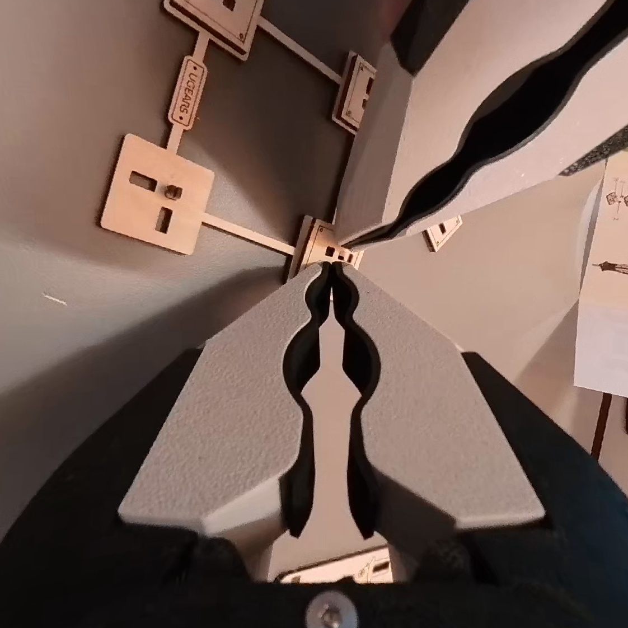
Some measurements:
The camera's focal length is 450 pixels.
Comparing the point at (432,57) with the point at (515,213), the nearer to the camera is the point at (432,57).
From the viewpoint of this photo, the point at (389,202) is 12.2 cm away.
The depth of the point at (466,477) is 6.9 cm.
